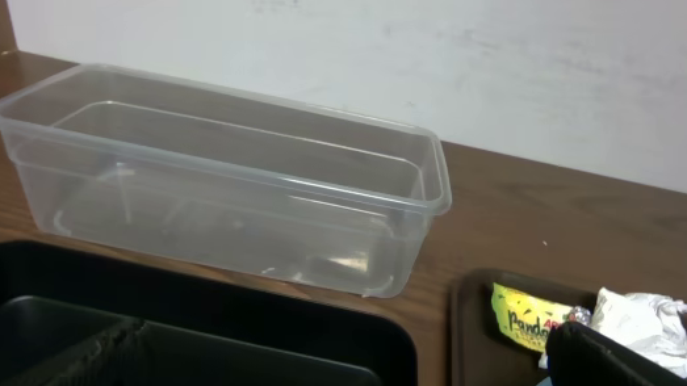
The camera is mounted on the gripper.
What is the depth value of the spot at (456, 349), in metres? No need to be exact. About 0.29 m.
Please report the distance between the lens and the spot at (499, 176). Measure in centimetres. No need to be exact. About 55 cm.
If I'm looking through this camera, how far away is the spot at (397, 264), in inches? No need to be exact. About 12 in.
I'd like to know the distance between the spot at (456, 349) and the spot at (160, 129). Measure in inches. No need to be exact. About 13 in.
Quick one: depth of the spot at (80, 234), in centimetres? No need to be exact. About 33 cm.
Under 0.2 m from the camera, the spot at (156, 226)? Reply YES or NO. NO.
